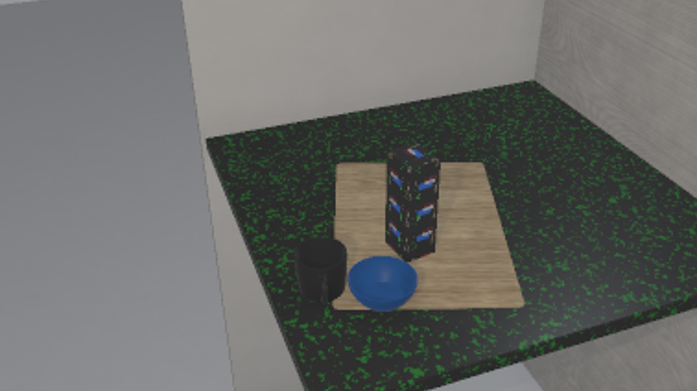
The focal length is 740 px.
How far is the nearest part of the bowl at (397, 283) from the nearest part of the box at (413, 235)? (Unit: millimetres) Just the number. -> 42
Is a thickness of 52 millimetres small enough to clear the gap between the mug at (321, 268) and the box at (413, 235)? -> Yes
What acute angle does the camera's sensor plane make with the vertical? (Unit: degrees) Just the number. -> 34
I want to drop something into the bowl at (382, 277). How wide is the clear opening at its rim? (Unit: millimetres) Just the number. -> 107
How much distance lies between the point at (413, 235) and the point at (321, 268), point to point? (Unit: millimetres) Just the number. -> 185
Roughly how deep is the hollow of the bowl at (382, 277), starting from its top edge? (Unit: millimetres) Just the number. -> 38
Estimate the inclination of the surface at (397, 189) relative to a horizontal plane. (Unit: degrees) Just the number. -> 90
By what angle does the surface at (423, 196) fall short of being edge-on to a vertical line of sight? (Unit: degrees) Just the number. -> 0
